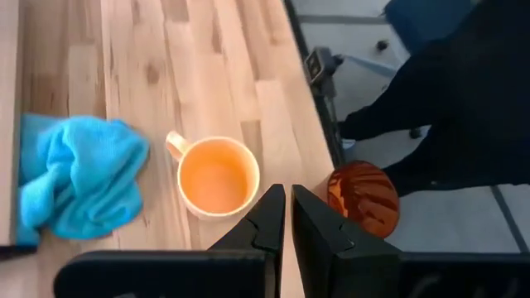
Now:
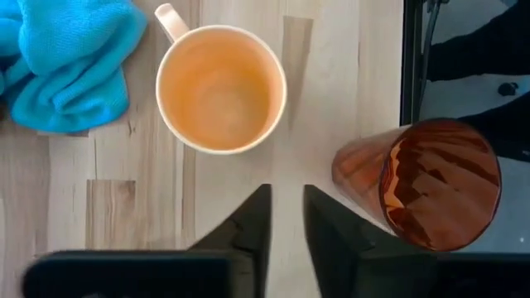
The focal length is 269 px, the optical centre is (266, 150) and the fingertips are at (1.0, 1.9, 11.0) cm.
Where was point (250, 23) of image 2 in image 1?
[220, 131]
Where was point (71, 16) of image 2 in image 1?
[104, 150]
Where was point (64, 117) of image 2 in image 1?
[94, 225]
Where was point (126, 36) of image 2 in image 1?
[137, 157]
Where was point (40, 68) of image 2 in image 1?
[82, 189]
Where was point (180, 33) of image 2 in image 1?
[185, 147]
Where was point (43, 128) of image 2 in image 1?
[78, 237]
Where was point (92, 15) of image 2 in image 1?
[117, 146]
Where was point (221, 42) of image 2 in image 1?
[210, 147]
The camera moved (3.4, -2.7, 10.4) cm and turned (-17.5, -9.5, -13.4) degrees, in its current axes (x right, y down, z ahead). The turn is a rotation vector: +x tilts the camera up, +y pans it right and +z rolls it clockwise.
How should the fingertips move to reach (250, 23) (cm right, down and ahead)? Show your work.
In image 1: (220, 131)
Lens distortion: small
Without the rotation = (220, 131) rotated by (17.5, 9.5, 13.4) degrees = (279, 39)
Shift in x = 279 − 250 = 29 px
Pixels from centre = 279 − 266 = 13 px
Depth = (focal length × move right − pixels from centre × move ahead) / shift = (269 × 3.4 − 13 × 10.4) / 29 = (914.6 − 135.2) / 29 = 779.4 / 29 = 26.9 cm
Right of the camera = (x − centre x) × depth / focal length = (250 − 266) × 26.9 / 269 = -1.6 cm
Down from the camera = (y − centre y) × depth / focal length = (23 − 150) × 26.9 / 269 = -12.7 cm
Offset = (right, down, depth) − fingertips = (-1.6, -12.7, 26.9) − (1.0, 1.9, 11.0) = (-2.6, -14.6, 15.9) cm
Is that point where the fingertips would close? no
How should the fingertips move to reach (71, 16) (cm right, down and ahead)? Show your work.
In image 1: (104, 150)
Lens distortion: small
Without the rotation = (104, 150) rotated by (17.5, 9.5, 13.4) degrees = (165, 36)
Shift in x = 165 − 71 = 94 px
Pixels from centre = 165 − 266 = -101 px
Depth = (focal length × move right − pixels from centre × move ahead) / shift = (269 × 3.4 − (-101) × 10.4) / 94 = (914.6 − (-1050.4)) / 94 = 1965 / 94 = 20.9 cm
Right of the camera ≈ -15.4 cm
Down from the camera ≈ -10.6 cm
Offset = (right, down, depth) − fingertips = (-15.4, -10.6, 20.9) − (1.0, 1.9, 11.0) = (-16.4, -12.5, 9.9) cm
Is that point where the fingertips would close? no
